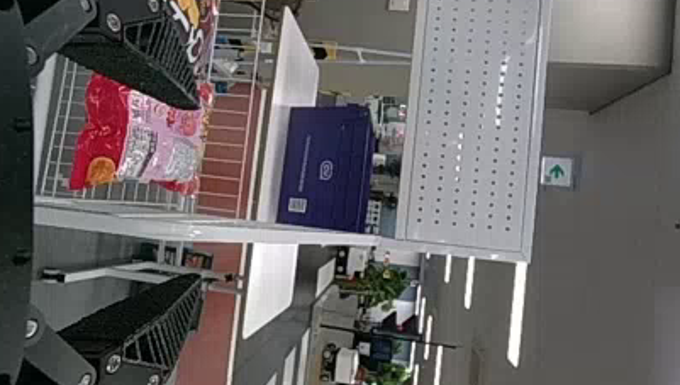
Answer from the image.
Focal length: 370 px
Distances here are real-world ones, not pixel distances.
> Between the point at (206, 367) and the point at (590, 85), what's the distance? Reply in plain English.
distance from the point at (206, 367) to the point at (590, 85) is roughly 2.98 metres
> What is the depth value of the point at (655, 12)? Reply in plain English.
Relative to the camera, the point at (655, 12) sits at a depth of 2.02 metres.
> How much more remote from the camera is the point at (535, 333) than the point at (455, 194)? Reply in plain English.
From the viewpoint, the point at (535, 333) is farther than the point at (455, 194) by approximately 2.78 metres.
